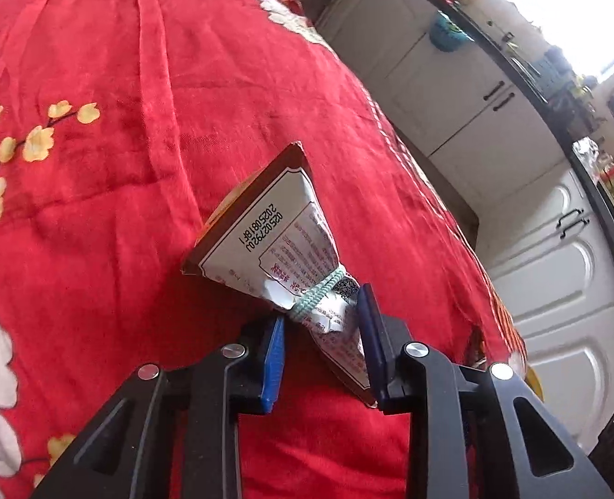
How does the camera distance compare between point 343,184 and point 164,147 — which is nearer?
point 164,147

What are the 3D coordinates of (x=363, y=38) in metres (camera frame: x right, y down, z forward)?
(0.248, -0.955, 1.007)

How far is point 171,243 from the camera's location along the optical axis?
11.1cm

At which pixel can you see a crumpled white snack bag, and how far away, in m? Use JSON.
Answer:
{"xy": [271, 224], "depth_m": 0.093}

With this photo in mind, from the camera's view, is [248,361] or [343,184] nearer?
[248,361]

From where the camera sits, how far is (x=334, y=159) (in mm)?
175

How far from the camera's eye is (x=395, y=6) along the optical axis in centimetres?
82.6

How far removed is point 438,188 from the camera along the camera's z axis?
1.328 meters

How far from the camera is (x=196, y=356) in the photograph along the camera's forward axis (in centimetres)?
10.0

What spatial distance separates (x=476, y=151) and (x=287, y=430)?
1.355m

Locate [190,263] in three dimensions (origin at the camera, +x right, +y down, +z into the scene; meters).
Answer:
(-0.040, 0.005, 0.091)

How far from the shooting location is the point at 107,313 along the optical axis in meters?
0.088

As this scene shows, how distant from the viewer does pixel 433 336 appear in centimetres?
16.1

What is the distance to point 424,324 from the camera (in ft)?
0.531

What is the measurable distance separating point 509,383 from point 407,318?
0.100 meters

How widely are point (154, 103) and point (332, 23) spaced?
134.1cm

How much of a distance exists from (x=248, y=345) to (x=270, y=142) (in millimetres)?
116

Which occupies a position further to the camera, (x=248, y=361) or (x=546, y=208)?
(x=546, y=208)
